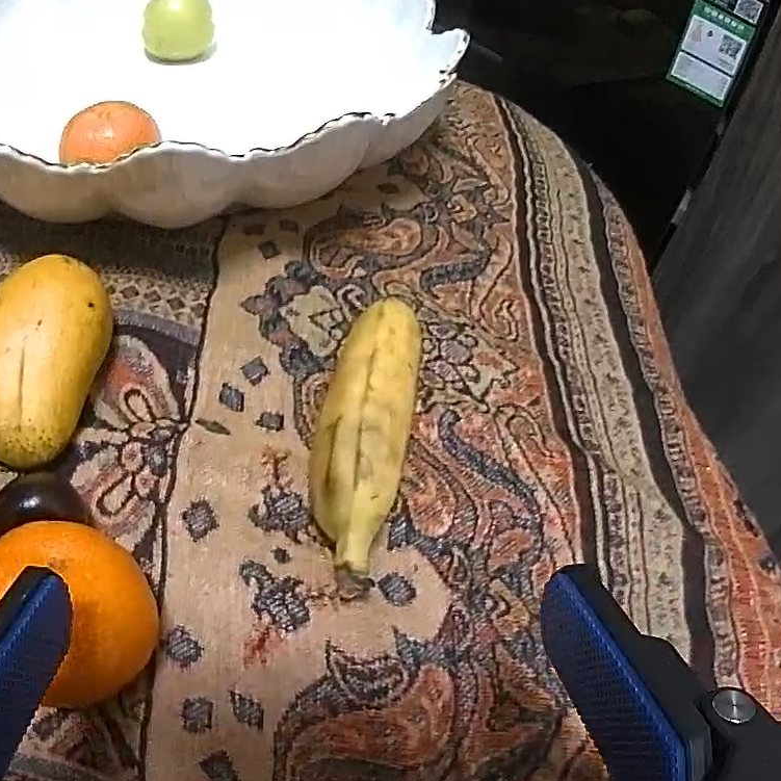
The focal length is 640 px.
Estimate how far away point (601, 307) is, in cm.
25.9
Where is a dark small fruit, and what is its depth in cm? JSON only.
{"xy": [26, 499], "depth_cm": 16.2}
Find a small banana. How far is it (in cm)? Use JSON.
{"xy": [361, 433], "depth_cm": 17.6}
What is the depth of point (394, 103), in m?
0.289
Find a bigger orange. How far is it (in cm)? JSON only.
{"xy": [113, 607], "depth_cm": 13.5}
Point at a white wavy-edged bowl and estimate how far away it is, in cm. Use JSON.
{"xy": [321, 76], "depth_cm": 34.0}
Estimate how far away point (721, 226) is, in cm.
39.8
